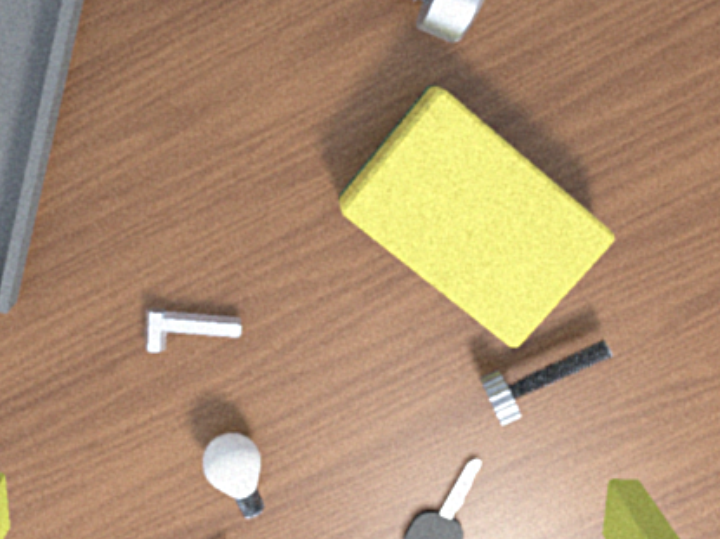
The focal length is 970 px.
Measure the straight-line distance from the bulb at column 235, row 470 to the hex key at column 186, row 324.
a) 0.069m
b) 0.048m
a) 0.069m

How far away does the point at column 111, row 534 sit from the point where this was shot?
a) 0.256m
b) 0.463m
b) 0.463m

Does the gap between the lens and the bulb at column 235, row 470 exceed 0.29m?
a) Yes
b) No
a) Yes

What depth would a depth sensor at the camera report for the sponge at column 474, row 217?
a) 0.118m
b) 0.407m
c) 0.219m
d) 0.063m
b) 0.407m

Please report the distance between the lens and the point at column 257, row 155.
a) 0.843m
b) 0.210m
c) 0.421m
c) 0.421m

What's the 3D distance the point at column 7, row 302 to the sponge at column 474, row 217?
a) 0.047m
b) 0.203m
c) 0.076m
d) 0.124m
b) 0.203m

